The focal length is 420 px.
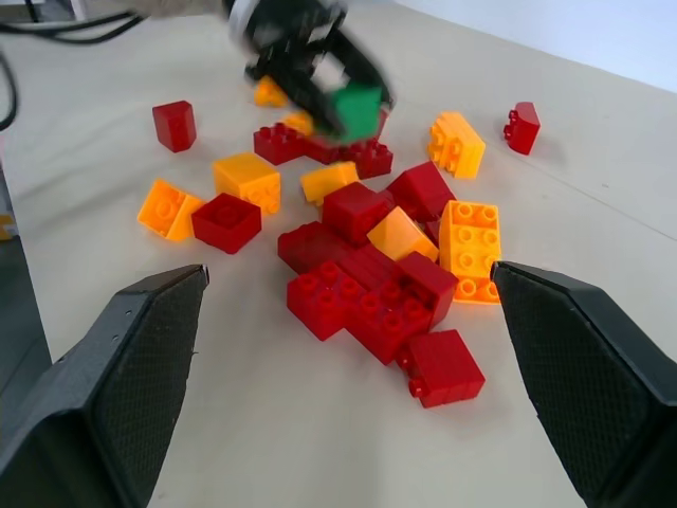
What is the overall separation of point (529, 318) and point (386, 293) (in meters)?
0.133

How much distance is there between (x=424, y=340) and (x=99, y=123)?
352 millimetres

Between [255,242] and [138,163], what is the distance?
5.47 inches

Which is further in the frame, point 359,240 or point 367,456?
point 359,240

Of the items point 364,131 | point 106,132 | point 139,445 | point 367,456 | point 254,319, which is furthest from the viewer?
point 106,132

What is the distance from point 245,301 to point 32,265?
0.129 meters

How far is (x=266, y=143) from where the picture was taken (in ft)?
1.132

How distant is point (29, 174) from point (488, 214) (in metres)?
0.333

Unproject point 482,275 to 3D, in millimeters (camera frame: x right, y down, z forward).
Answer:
(86, 14, 237)

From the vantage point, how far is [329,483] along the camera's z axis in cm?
16.7

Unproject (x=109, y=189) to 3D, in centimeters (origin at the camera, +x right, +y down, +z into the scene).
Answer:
(-16.4, -4.5, 30.5)

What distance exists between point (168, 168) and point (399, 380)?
0.244 meters

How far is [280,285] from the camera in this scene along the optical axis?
24.7 centimetres

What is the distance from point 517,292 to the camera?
9.1 cm

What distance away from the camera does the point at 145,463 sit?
67 millimetres

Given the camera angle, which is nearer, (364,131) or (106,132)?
(364,131)

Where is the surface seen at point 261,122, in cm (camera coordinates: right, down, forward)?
(-6.9, -12.7, 40.8)

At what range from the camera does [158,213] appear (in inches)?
10.45

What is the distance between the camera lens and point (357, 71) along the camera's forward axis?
0.936 ft

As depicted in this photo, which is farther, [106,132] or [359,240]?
[106,132]

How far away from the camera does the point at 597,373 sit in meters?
0.065

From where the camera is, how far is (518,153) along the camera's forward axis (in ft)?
1.318

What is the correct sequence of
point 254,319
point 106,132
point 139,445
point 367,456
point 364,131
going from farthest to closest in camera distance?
point 106,132, point 364,131, point 254,319, point 367,456, point 139,445
